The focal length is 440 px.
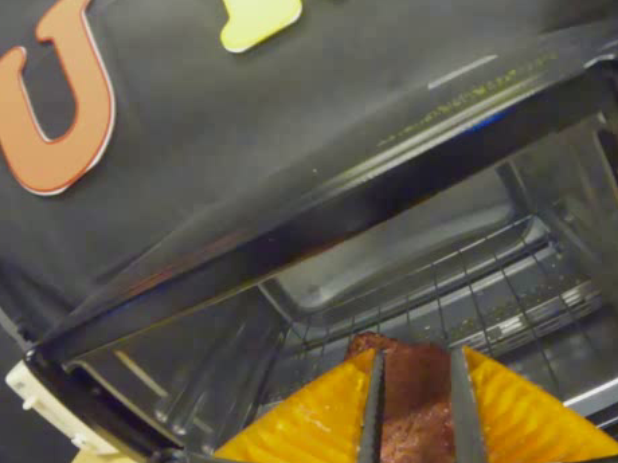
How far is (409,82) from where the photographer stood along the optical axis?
1.588 ft

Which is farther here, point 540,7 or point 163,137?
point 163,137

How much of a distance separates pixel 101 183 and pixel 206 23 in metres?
0.302

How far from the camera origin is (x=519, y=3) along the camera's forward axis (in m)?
0.419

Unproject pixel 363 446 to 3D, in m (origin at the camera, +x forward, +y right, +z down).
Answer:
(0.094, 0.010, 0.060)

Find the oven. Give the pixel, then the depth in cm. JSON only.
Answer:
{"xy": [489, 258], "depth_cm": 34.1}

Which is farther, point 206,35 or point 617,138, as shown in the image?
point 206,35

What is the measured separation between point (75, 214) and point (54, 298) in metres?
0.195

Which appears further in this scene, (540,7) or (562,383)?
(540,7)

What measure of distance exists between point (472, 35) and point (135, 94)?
1.528 feet

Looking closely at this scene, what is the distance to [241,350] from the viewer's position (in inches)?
12.53

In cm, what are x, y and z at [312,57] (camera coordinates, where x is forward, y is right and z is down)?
(49.6, -0.4, -24.3)

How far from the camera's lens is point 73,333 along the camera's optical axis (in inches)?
7.41

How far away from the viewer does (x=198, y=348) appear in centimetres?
28.1

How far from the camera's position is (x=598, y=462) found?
0.195ft

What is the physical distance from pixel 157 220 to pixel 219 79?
0.784 feet

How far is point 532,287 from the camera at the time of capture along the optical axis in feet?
0.901

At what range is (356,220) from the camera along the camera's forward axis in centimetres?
12.7
